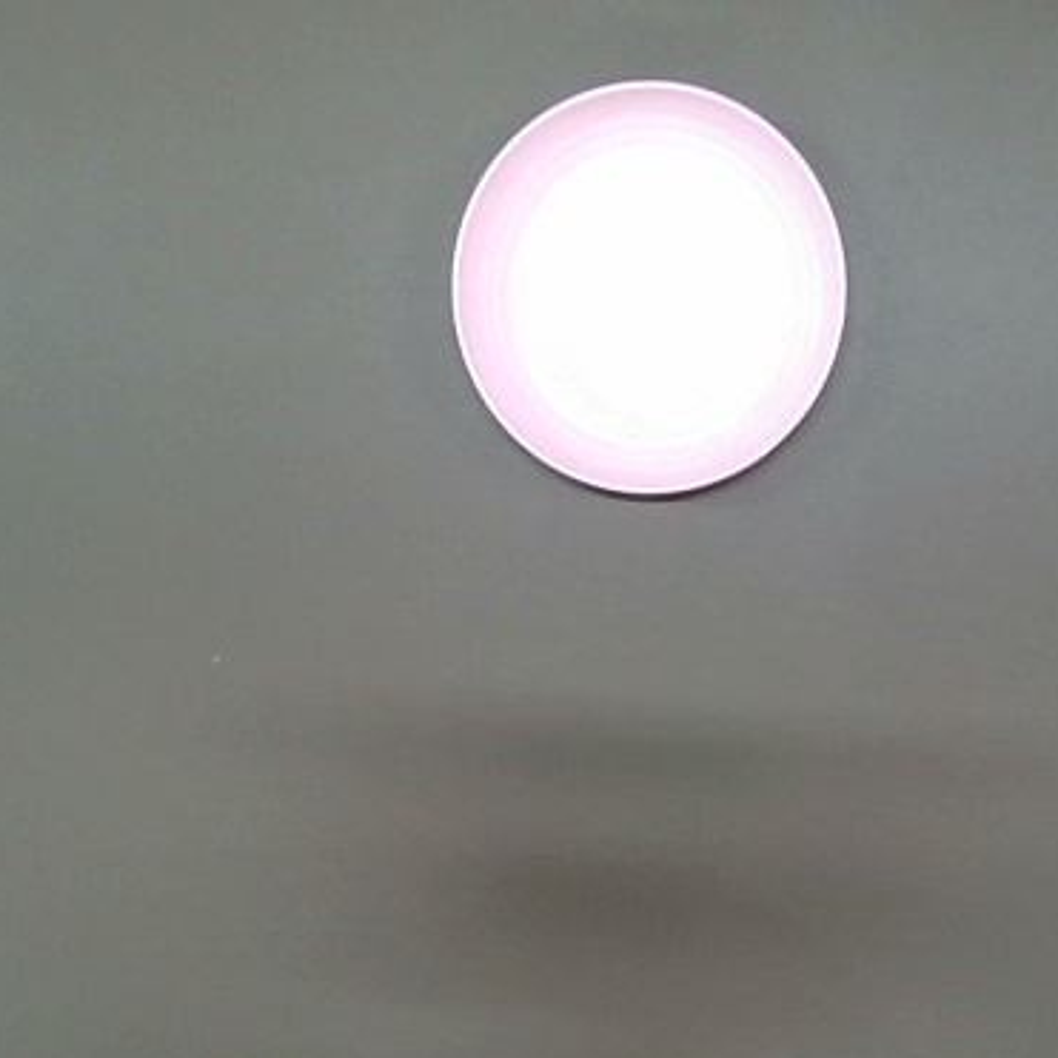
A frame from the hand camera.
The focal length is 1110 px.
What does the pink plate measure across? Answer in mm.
about 197 millimetres
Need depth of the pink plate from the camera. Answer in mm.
about 560 millimetres
